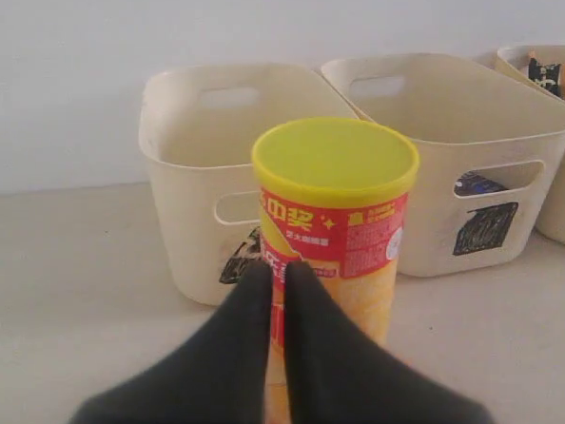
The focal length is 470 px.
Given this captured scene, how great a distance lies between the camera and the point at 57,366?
0.38 metres

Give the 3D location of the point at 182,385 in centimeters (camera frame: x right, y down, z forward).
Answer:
(-1.3, 2.3, 6.3)

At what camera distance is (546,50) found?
1.854 feet

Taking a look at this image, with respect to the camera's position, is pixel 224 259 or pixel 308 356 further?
pixel 224 259

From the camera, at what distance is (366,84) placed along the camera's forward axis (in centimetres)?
56.6

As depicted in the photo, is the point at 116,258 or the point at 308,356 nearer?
the point at 308,356

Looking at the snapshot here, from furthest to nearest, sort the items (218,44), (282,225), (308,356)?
(218,44), (282,225), (308,356)

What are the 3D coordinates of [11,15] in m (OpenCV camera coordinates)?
(-0.271, -0.197, 0.466)

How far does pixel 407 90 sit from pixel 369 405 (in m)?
0.57

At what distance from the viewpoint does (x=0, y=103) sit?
0.51m

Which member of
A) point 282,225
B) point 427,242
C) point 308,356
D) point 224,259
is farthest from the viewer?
point 427,242

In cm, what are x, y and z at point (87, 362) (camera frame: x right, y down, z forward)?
(-15.3, 11.7, 37.8)

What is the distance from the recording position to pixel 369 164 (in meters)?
0.18

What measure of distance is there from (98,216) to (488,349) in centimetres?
43.4

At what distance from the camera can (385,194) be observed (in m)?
0.17

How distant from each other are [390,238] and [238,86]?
0.39 m

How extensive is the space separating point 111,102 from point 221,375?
1.714ft

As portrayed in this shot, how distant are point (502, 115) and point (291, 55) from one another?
0.24 m

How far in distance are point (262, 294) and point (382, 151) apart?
11.4 centimetres

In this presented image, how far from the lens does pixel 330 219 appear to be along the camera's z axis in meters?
0.17

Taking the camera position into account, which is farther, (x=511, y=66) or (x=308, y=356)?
(x=511, y=66)

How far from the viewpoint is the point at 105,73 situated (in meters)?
0.51

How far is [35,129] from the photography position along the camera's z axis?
53.4 centimetres
